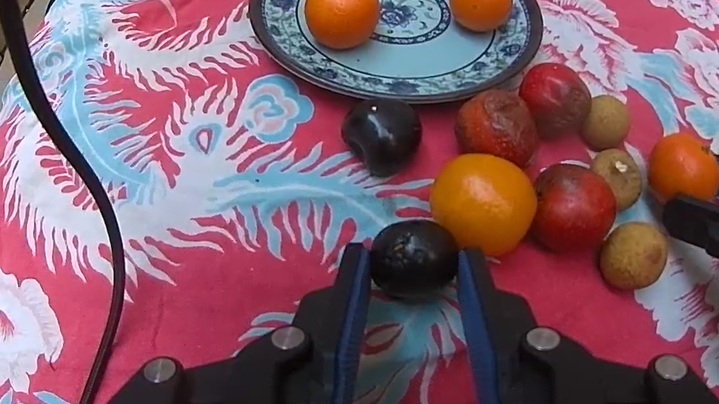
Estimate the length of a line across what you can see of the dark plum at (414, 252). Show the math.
Physical size: about 2.5 cm
Edges: (414, 219), (414, 302)
Apparent size = 302 - 219 = 83 px
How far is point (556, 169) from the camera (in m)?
0.142
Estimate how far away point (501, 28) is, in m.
0.214
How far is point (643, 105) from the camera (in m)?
0.200
